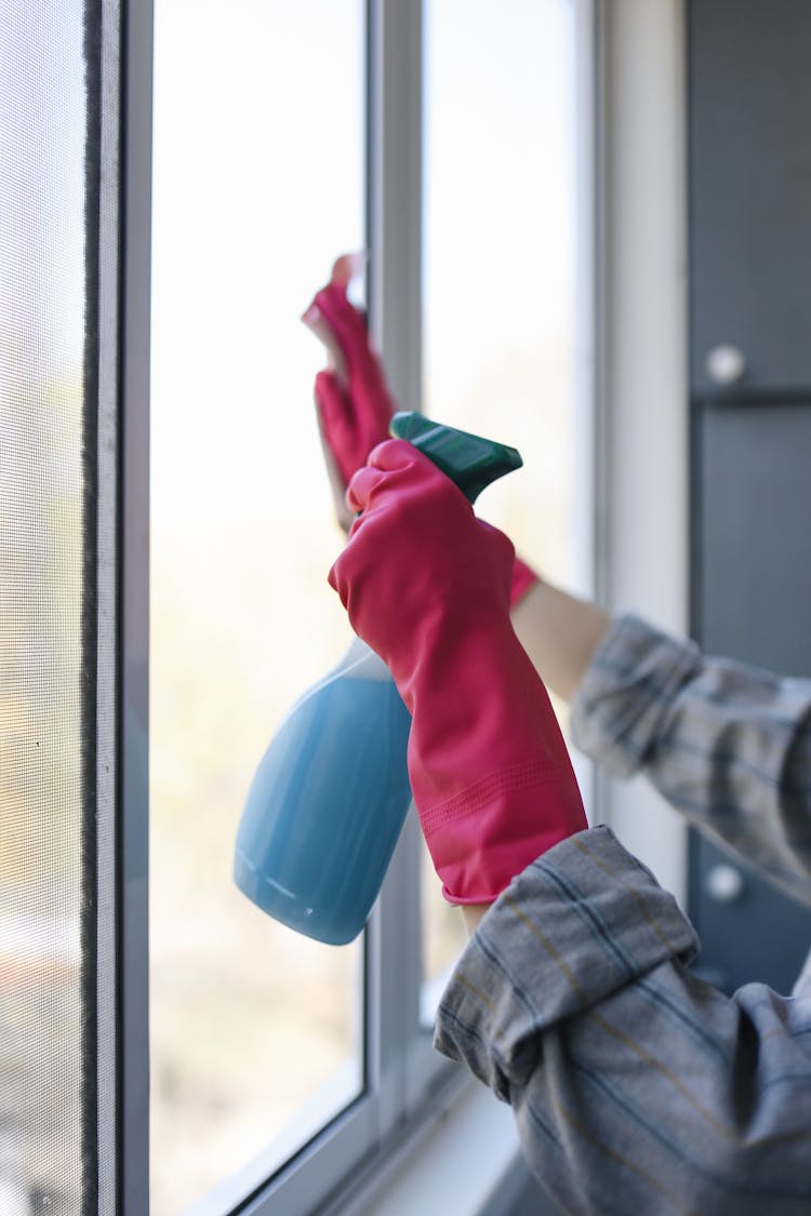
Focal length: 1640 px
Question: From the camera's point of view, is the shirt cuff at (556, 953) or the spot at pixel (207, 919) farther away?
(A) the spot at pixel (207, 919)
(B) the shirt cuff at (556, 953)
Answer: (A) the spot at pixel (207, 919)

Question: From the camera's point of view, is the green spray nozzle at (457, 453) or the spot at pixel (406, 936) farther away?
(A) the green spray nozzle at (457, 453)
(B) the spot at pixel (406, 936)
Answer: (B) the spot at pixel (406, 936)

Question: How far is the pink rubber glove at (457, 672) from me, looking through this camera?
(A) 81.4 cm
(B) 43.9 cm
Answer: (A) 81.4 cm

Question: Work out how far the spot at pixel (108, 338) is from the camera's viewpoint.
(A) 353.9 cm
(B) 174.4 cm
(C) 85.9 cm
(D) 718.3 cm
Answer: (C) 85.9 cm

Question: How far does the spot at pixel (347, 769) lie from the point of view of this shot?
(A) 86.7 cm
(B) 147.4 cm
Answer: (A) 86.7 cm

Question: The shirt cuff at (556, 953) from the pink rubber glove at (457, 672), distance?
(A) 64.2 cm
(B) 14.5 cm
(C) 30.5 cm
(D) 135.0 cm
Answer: (B) 14.5 cm

